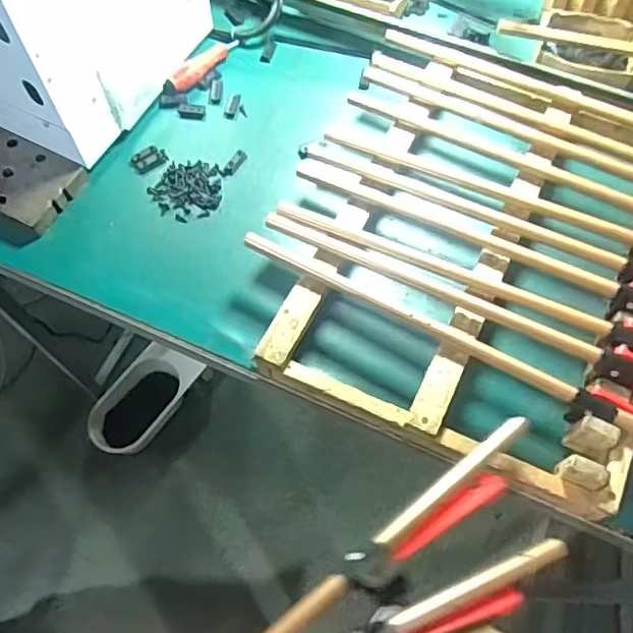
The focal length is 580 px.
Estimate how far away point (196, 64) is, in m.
0.80
